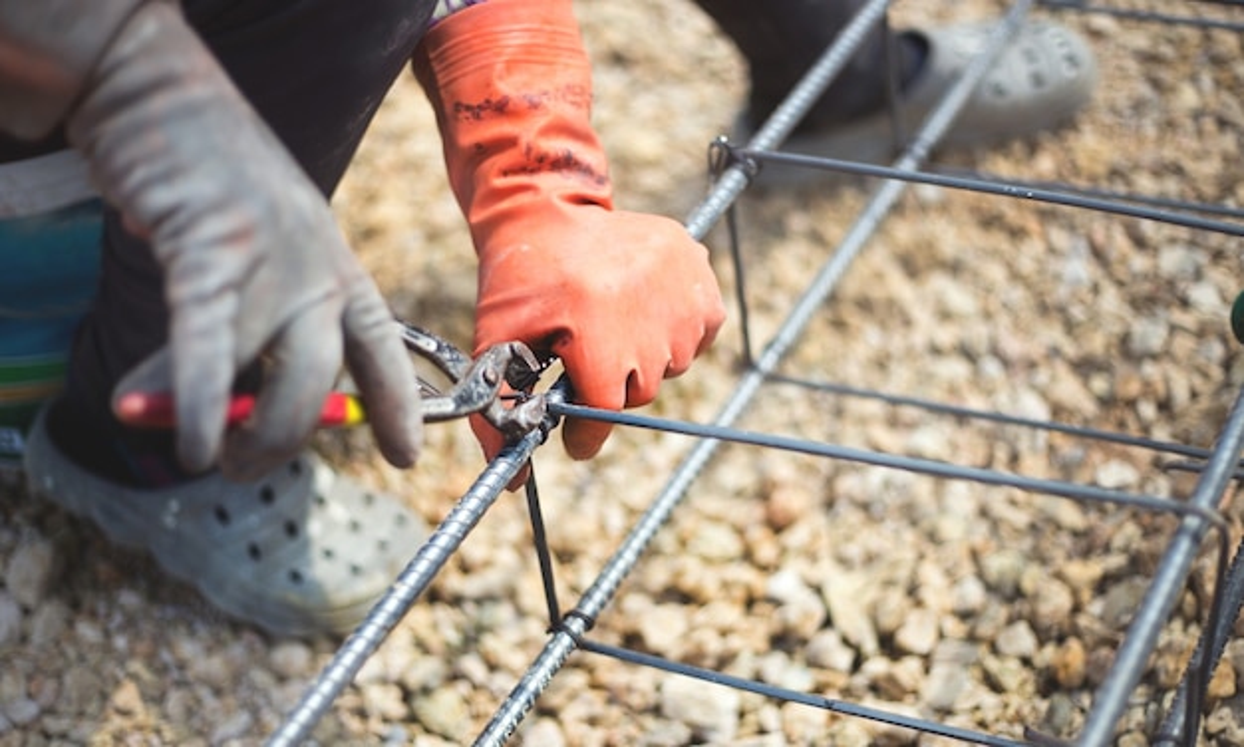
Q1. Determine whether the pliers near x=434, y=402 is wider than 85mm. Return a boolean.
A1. False

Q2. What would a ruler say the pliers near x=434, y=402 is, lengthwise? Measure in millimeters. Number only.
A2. 179

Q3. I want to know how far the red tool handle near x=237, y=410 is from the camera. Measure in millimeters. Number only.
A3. 826

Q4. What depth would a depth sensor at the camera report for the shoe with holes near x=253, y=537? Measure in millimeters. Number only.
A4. 1193

